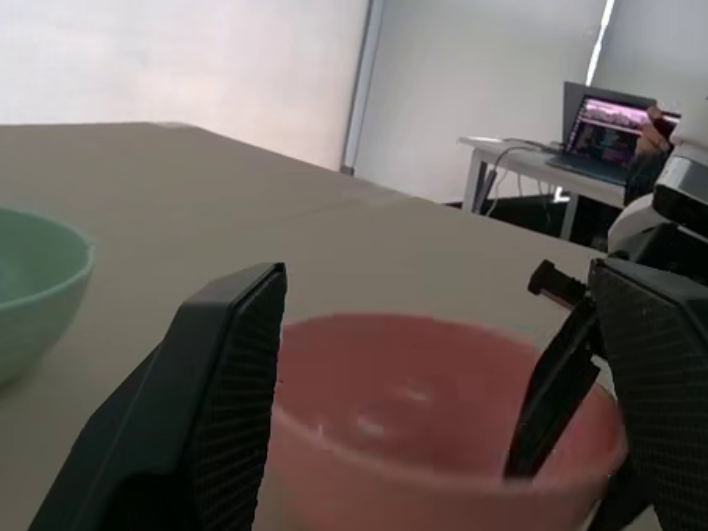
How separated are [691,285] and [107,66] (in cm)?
101.6

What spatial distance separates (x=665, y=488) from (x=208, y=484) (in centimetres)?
5.6

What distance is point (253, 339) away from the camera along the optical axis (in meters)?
0.084

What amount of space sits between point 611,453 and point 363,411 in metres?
0.116

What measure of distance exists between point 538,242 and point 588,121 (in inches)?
31.39

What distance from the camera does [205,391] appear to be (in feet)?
0.221

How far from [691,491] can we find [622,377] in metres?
0.021

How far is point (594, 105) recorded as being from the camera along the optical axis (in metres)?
1.357

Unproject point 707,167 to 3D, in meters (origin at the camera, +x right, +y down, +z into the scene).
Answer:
(0.106, -0.029, 0.178)

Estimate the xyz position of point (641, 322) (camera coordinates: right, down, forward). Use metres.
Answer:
(0.039, 0.008, 0.083)

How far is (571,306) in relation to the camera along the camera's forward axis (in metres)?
0.217

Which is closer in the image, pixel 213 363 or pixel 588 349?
pixel 213 363

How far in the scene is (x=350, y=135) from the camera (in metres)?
1.419

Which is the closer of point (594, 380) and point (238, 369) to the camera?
point (238, 369)

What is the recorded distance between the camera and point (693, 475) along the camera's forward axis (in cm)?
7.1

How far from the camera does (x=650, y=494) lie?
8.1cm

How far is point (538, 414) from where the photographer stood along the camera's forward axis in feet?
0.672

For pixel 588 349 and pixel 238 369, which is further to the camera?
pixel 588 349

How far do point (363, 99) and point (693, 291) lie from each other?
136.7 cm

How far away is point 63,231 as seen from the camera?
0.319 metres

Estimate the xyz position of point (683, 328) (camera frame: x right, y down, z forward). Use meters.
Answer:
(0.039, 0.008, 0.072)
